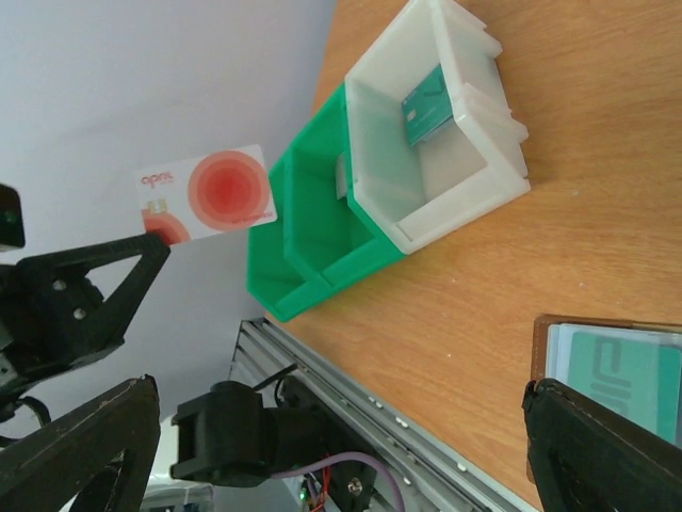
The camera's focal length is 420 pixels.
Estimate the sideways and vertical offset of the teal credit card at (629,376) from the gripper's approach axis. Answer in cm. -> 15.2 to the right; 8.2 down
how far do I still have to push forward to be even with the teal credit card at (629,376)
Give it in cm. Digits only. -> 9.9
